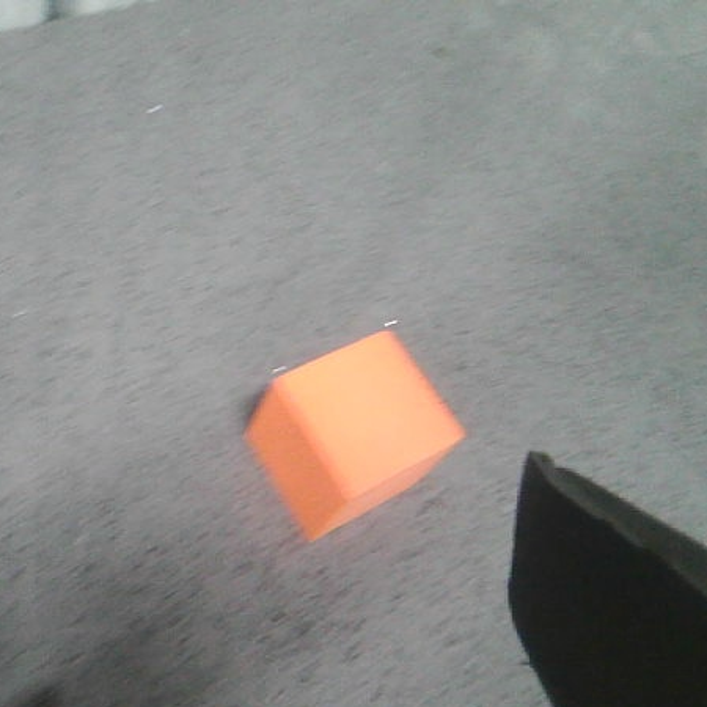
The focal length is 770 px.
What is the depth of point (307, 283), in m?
0.433
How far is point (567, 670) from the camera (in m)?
0.086
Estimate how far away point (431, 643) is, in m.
0.339
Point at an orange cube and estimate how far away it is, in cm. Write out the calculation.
Location: (354, 424)
Opposite edges: (271, 476), (428, 380)
Size in the image = √((428 − 271)² + (476 − 380)²) = 184 px
Physical size ≈ 8.4 cm
Depth = focal length × physical size ÷ size in the image = 770 × 8.4 ÷ 184 = 35.2 cm
